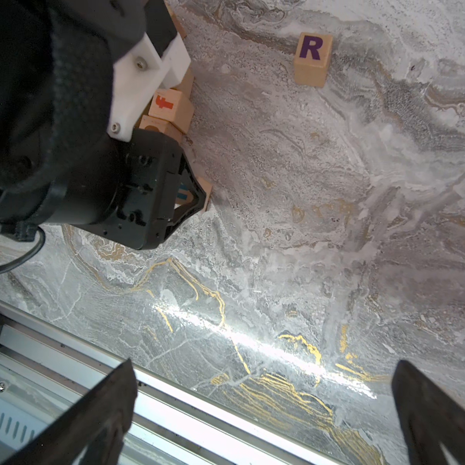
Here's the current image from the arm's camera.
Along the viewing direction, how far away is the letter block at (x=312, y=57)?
About 23.4cm from the camera.
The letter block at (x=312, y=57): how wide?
My estimate is 3.2cm.
